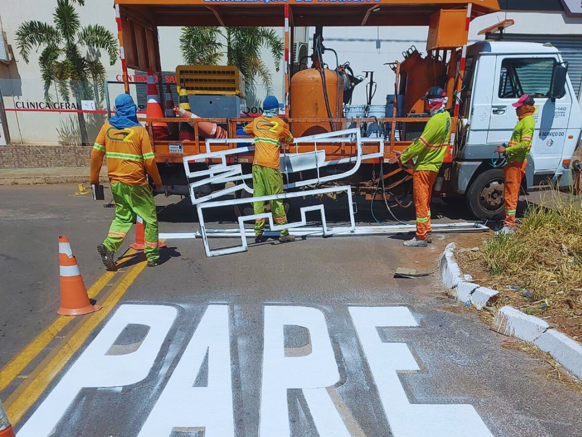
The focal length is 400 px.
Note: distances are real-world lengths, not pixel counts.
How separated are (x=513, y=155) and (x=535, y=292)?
248 centimetres

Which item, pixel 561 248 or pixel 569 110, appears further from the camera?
pixel 569 110

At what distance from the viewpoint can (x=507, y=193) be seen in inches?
220

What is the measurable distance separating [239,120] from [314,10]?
2416 mm

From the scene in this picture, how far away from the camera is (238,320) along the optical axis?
360 centimetres

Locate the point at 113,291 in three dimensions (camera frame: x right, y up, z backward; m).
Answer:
(-1.86, -0.77, -4.20)

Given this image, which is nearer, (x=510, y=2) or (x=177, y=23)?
(x=177, y=23)

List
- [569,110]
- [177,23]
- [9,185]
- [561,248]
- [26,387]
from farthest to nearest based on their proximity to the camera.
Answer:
1. [9,185]
2. [177,23]
3. [569,110]
4. [561,248]
5. [26,387]

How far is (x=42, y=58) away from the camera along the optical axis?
1217 cm

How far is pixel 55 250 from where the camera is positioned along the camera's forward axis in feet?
17.9

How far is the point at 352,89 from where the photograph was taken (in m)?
7.41

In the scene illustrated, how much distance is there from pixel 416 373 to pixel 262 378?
3.67 feet

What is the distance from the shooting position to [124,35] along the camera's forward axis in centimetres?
602

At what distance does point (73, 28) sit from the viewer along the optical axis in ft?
39.5

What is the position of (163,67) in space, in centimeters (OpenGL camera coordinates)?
(-415, 489, -1292)

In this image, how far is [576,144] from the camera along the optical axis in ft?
20.6

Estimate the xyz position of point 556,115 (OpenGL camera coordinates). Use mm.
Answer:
(4070, 1573, -6102)

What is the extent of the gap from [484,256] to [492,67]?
3.19 meters

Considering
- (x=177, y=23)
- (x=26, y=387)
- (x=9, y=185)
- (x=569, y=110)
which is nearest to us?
(x=26, y=387)

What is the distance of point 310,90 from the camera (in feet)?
20.1

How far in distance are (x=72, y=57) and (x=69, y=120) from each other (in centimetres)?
195

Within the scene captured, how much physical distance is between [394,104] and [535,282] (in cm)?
390

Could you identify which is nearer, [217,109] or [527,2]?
[217,109]
